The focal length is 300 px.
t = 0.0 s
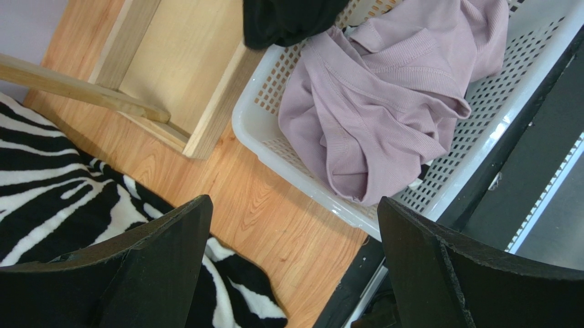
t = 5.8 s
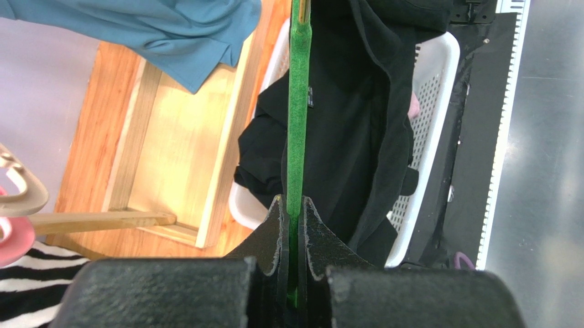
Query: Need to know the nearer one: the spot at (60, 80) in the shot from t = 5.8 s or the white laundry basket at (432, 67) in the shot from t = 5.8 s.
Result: The white laundry basket at (432, 67) in the shot from t = 5.8 s
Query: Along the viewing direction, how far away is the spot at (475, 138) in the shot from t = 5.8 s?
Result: ~47.1 cm
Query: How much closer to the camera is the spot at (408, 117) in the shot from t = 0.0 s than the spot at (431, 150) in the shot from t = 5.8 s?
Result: 8.0 cm
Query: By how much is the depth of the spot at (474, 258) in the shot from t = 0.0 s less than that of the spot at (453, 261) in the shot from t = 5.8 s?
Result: 37.9 cm
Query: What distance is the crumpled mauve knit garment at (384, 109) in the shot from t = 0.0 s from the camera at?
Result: ~31.3 cm
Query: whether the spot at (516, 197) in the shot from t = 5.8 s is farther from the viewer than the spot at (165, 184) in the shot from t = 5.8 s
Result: No
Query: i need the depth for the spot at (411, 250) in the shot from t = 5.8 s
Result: ~47.6 cm
